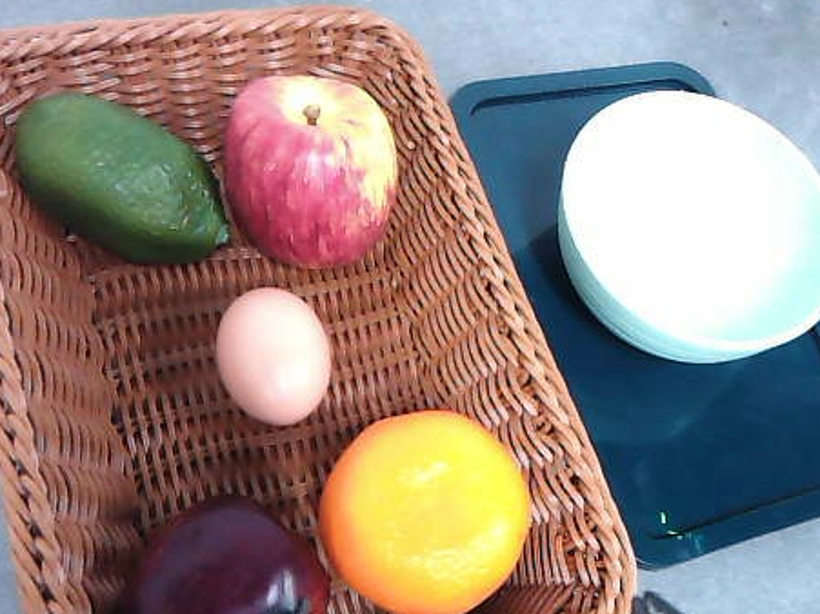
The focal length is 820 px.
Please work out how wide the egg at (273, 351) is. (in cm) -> 4.3cm.
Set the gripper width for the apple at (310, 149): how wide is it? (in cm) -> 6.7cm.
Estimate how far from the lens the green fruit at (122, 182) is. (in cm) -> 31.5cm.
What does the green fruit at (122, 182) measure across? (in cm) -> 5.3cm.
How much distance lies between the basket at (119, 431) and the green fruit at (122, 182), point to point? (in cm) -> 9.6cm.
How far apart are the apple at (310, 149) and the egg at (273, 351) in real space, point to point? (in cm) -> 7.8cm.
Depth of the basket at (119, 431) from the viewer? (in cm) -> 33.1cm.
